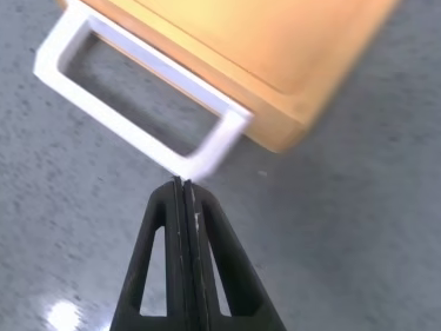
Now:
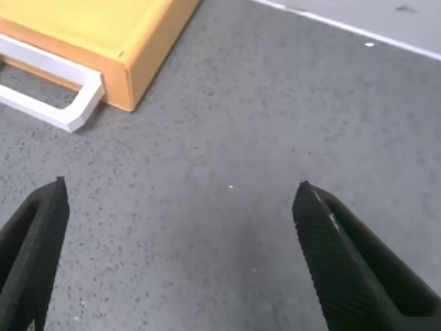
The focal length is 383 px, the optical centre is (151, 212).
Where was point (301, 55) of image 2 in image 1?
out of view
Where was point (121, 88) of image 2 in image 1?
[277, 136]
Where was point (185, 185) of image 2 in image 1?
[332, 277]
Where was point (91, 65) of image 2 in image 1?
[241, 101]
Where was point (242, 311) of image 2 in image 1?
out of view
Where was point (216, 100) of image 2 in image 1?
[403, 150]
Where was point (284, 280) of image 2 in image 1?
out of view
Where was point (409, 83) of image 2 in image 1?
out of view
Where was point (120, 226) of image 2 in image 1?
hidden
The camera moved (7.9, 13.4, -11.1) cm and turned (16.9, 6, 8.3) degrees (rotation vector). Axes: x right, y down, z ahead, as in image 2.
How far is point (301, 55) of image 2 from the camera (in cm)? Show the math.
In image 1: out of view, so can't triangulate
Estimated depth ~ 42.2 cm
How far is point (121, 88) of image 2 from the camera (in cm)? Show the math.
In image 1: (277, 136)
Lens distortion: small
Corrected for the turn = (277, 136) rotated by (-16.9, -6, -8.3) degrees = (228, 237)
Parallax in y = 237 - 88 = 149 px
Pixels from centre = 237 - 212 = 25 px
Depth = (focal length * move down - pixels from centre * move ahead) / parallax = (383 * 13.4 - 25 * (-11.1)) / 149 = (5132.2 - (-277.5)) / 149 = 5409.7 / 149 = 36.3 cm
